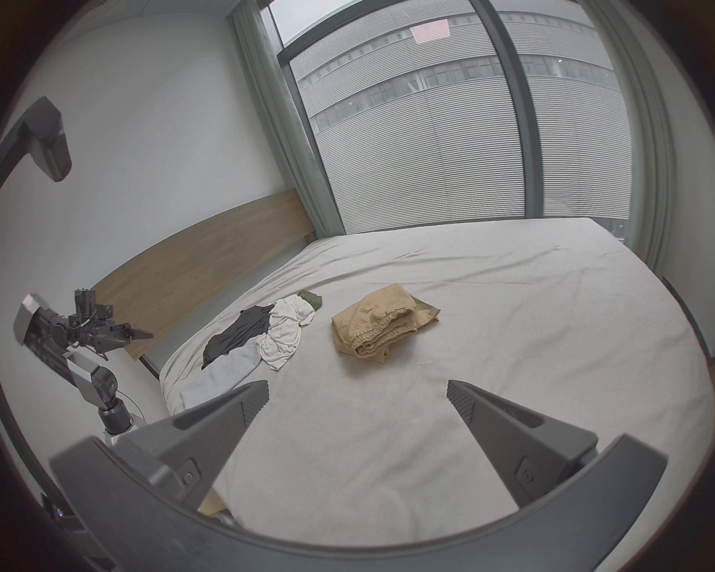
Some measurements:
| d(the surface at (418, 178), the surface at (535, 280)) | 97.6 centimetres |
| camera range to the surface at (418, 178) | 112.9 centimetres |
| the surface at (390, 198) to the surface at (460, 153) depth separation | 33.2 centimetres |
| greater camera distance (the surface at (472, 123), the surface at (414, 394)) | the surface at (472, 123) |
